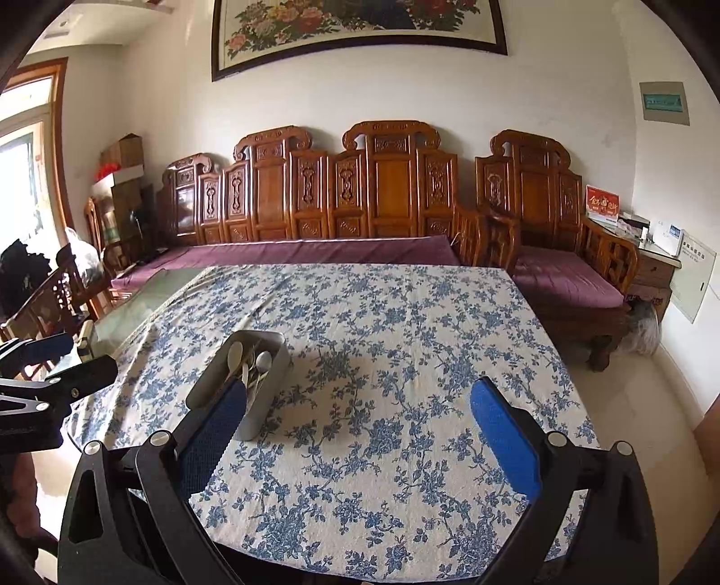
Pixel (x=197, y=180) appears at a camera distance of 1.529 m.
The depth of pixel (x=526, y=475) is 0.062 m.
The nearer to the camera, of pixel (x=182, y=258) and pixel (x=438, y=388), is pixel (x=438, y=388).
The distance between the camera and pixel (x=534, y=152) comes out to 1.141 m.
